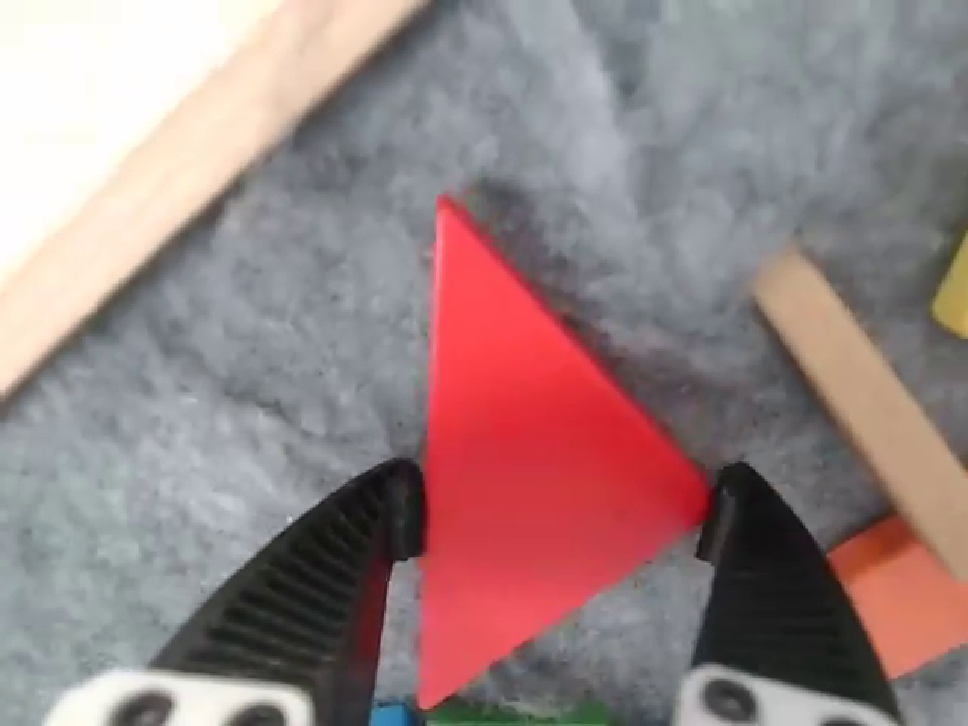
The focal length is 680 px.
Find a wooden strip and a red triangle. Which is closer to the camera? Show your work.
Wooden strip: pixel (918, 472), depth ≈ 9.1 cm
Red triangle: pixel (555, 484), depth ≈ 11.1 cm
Depths: 9.1 < 11.1
Closer: wooden strip
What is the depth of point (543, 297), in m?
0.10
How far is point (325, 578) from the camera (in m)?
0.09
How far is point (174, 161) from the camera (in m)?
0.09
